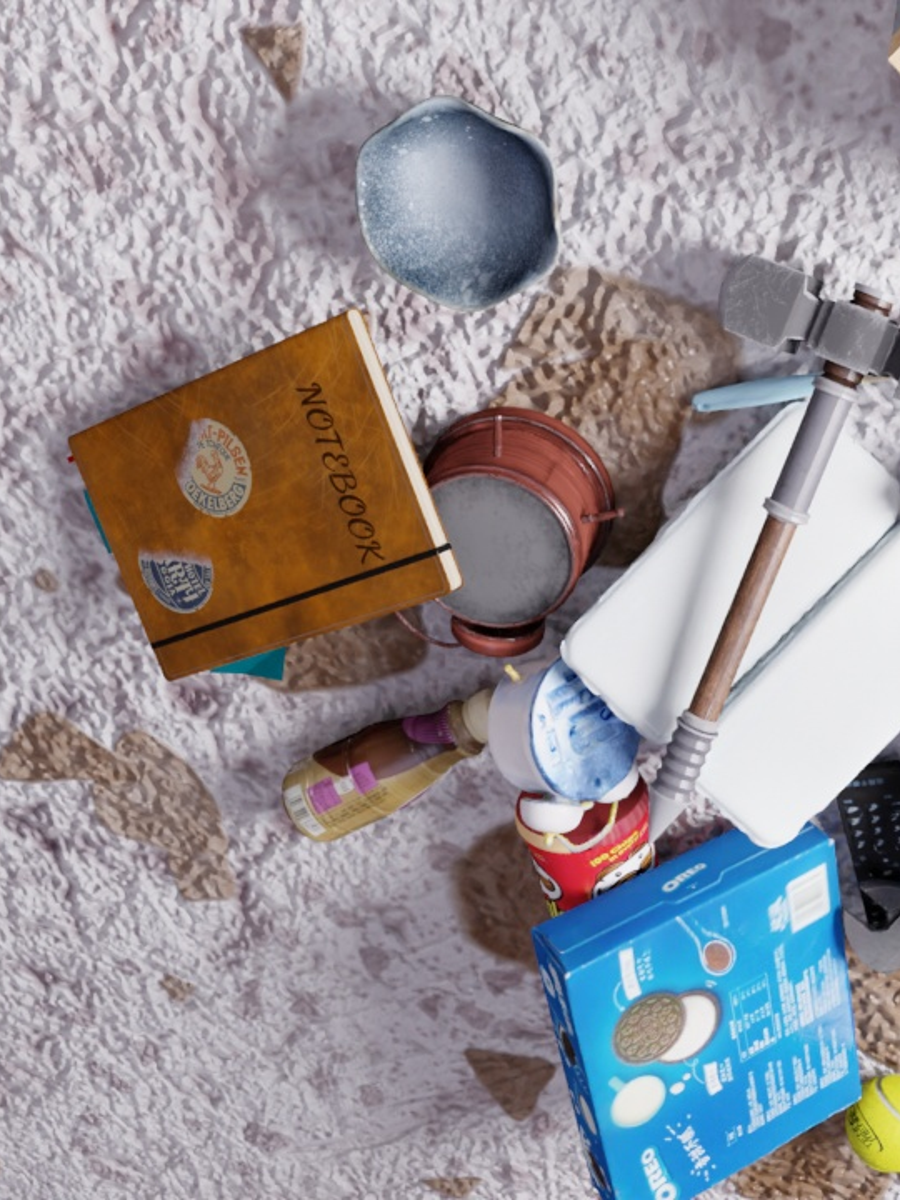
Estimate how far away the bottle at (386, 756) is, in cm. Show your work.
Endpoints: (285, 810), (487, 716)
True size ≈ 14.5 cm
Apparent size = √((487 - 285)² + (810 - 716)²) = 223 px
Focal length ≈ 1530 px
Distance = focal length × true size / apparent size = 1530 × 14.5 / 223 = 99.5 cm
